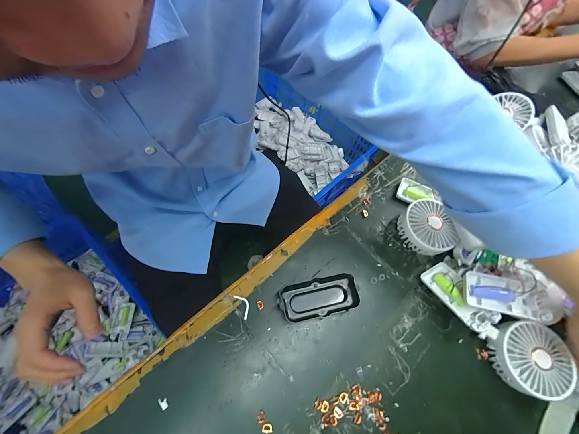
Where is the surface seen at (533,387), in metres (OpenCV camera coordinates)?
(0.295, 0.207, 0.298)

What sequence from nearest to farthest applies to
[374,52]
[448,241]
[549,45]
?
[374,52] < [448,241] < [549,45]

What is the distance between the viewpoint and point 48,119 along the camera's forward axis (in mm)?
221

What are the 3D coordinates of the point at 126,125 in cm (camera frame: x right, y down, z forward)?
(-16.3, -9.2, 24.6)

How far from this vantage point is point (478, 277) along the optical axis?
32.6cm

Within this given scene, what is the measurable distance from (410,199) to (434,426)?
0.318 meters

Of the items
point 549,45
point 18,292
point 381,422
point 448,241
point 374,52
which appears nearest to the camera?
point 374,52

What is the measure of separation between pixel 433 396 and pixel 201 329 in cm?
31.5

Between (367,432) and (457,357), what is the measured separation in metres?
0.158

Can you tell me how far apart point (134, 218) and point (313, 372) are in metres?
0.412

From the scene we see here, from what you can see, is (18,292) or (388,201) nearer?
(388,201)

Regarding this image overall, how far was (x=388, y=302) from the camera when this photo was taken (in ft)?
1.197

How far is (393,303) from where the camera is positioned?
36.5 cm

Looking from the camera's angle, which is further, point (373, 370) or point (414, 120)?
point (373, 370)

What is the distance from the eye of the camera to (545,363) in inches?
11.90

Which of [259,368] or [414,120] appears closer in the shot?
[414,120]

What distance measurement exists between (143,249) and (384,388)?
1.489ft

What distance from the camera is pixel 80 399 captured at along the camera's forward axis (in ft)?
2.193

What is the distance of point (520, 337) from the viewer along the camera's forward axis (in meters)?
0.319

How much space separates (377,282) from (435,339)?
0.105m

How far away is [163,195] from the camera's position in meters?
0.466

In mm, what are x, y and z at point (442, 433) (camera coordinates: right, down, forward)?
(188, 266, 302)

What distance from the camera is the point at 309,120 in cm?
108.2
